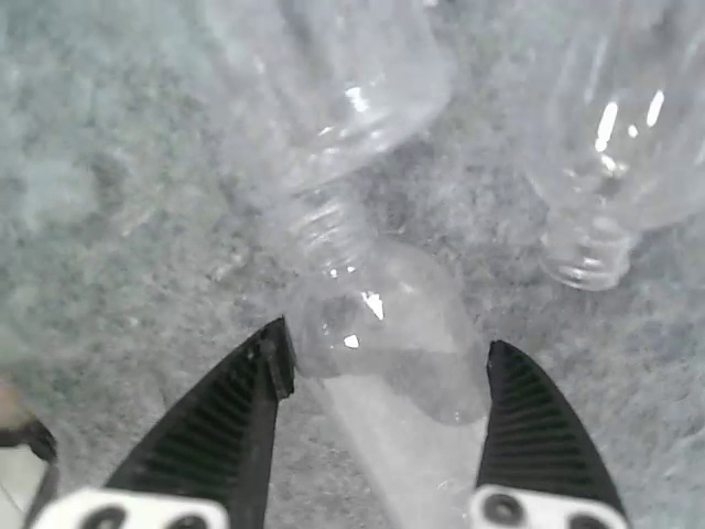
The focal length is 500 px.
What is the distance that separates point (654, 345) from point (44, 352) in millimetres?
182

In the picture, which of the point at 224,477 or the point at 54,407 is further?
the point at 54,407

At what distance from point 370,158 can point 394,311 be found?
4.0cm

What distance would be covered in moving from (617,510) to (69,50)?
5.52 inches

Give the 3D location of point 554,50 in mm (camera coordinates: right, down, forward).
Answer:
(46, -52, 120)

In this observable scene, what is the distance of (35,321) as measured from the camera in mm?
138

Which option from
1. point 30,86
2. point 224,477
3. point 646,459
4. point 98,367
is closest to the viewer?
point 224,477

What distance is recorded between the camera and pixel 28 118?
0.117 m

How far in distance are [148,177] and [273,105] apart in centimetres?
3.7

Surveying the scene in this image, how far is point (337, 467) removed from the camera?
0.545ft

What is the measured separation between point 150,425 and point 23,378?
3.8 cm

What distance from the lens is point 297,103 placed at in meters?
0.120

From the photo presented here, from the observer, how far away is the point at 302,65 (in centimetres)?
11.7

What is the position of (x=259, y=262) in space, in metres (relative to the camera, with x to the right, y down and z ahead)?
(-0.028, -0.001, 0.136)

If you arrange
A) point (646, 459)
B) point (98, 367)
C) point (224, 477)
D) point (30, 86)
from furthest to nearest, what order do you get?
1. point (646, 459)
2. point (98, 367)
3. point (30, 86)
4. point (224, 477)

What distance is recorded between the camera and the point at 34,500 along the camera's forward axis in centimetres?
14.3

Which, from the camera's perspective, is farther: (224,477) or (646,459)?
(646,459)

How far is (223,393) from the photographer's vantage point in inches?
4.11

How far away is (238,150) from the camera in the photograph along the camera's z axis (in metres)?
0.123

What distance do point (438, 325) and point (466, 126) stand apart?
5.2 cm

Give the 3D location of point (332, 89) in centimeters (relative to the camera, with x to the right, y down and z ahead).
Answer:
(-0.7, -4.2, 11.9)

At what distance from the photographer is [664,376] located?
0.525 ft

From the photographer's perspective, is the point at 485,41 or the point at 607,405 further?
the point at 607,405
